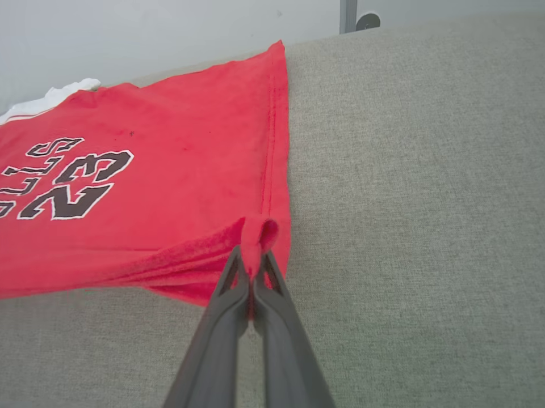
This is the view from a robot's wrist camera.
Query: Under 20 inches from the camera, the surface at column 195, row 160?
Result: Yes.
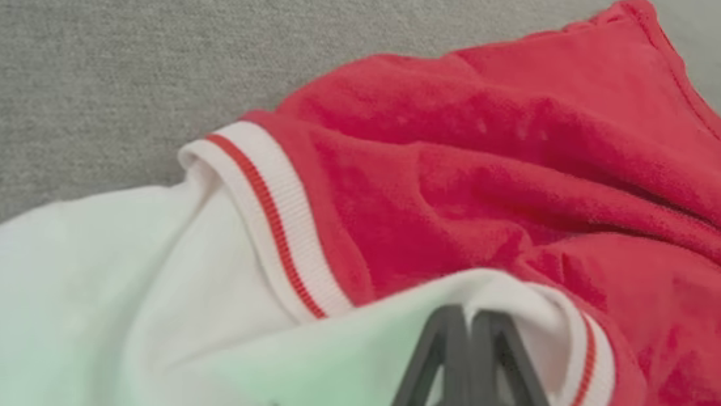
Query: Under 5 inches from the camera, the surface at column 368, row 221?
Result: No.
